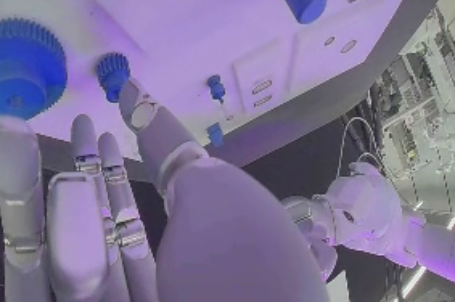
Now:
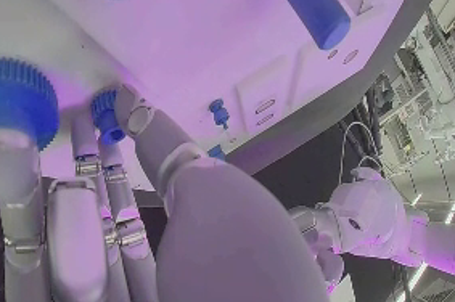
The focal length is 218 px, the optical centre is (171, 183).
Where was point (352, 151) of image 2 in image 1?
[353, 146]
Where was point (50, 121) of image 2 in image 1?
[60, 76]
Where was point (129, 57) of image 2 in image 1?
[131, 24]
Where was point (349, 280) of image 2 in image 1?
[344, 277]
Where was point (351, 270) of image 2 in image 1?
[345, 266]
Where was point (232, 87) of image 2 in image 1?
[229, 64]
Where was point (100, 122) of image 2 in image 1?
[105, 81]
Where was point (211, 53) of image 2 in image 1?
[206, 27]
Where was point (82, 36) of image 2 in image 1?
[91, 4]
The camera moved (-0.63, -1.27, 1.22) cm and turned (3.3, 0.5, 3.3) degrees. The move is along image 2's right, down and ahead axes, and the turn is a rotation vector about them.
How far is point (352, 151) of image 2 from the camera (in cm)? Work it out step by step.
In image 1: (353, 146)
Lens distortion: too large to triangulate
Depth ≈ 66.0 cm
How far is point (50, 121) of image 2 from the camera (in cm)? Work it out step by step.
In image 1: (60, 76)
Lens distortion: too large to triangulate
Depth ≈ 10.1 cm
